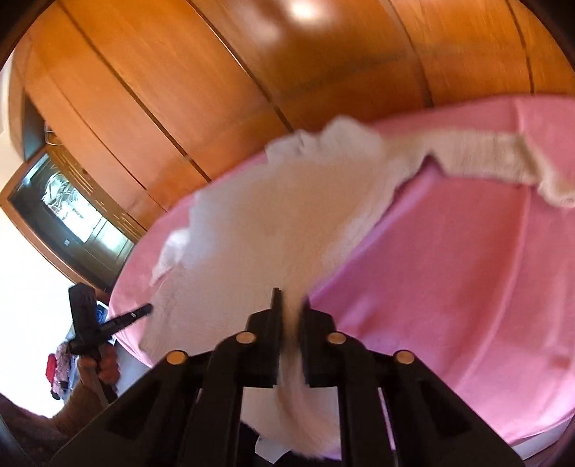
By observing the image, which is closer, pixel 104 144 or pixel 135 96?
pixel 135 96

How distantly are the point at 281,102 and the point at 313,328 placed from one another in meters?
0.583

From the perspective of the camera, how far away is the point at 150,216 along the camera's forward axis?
1.080m

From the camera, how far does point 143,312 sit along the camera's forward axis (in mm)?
327

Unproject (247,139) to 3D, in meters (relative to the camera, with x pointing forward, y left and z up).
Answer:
(0.639, 0.120, 0.288)

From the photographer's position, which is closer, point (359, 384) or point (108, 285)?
point (359, 384)

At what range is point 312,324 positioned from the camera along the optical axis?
3.64 inches

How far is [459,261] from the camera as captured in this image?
17.3 cm

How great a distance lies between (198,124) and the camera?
614 mm

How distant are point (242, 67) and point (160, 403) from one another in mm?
631

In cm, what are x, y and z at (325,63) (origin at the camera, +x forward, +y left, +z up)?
(41.1, -9.0, 40.1)

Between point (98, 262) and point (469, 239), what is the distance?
404.2 centimetres

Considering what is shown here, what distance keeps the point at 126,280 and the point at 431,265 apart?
37.62 inches

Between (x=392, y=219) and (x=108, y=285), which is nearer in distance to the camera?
(x=392, y=219)

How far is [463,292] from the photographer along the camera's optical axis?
154 millimetres

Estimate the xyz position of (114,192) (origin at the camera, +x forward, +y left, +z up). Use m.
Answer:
(0.974, 0.977, 0.242)

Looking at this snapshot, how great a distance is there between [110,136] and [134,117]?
0.698 ft

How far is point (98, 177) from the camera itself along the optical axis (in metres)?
0.892

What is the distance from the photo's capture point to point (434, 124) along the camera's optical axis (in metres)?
0.317

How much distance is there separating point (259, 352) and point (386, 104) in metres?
0.593

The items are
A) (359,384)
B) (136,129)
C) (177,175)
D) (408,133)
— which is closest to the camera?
(359,384)

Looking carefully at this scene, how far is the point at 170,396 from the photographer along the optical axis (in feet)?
0.161

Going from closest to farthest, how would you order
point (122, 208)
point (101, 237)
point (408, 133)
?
point (408, 133) < point (122, 208) < point (101, 237)
